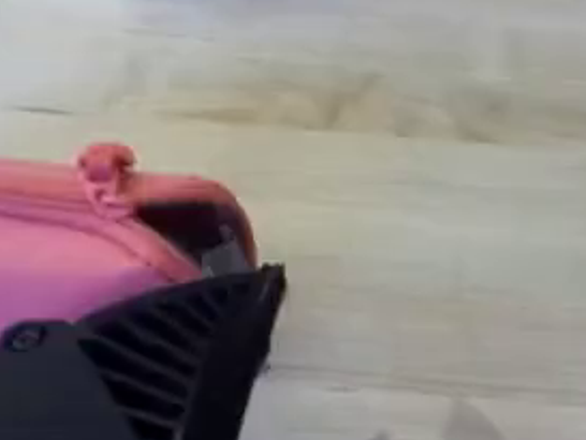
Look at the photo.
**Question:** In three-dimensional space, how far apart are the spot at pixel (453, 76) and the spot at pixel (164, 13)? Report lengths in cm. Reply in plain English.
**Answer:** About 17.5 centimeters apart.

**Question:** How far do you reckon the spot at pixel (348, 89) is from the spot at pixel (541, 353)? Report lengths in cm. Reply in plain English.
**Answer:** About 18.1 centimeters apart.

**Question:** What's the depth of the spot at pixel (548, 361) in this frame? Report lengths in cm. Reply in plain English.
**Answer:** Close to 31.7 centimeters.

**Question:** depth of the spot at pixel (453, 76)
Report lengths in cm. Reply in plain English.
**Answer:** Close to 42.2 centimeters.

